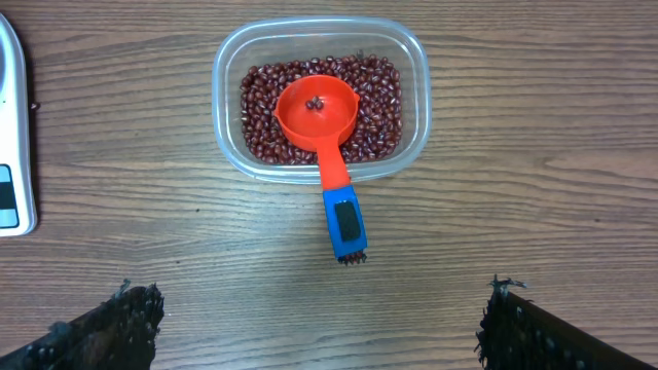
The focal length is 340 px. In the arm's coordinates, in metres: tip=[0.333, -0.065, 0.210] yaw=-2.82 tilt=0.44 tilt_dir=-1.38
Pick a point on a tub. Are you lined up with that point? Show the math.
Tub: at (231, 62)
Where the gripper would land: (313, 222)
Offset right in the picture ≈ -0.063 m
Offset up in the picture ≈ 0.125 m
Picture right, in the arm's axes = (cos(yaw), sin(yaw)) = (cos(-2.82), sin(-2.82)) = (-0.949, -0.316)
Picture up, in the arm's axes = (-sin(yaw), cos(yaw)) = (0.316, -0.949)
Move = offset right · picture right + offset up · picture up = -0.063 · (-0.949, -0.316) + 0.125 · (0.316, -0.949) = (0.099, -0.099) m
Target = tip + move = (0.333, -0.065) + (0.099, -0.099) = (0.432, -0.164) m
Distance to move = √(0.099² + (-0.099)²) = 0.140 m
Lined up (within 0.02 m)? 0.140 ≥ 0.02, so no
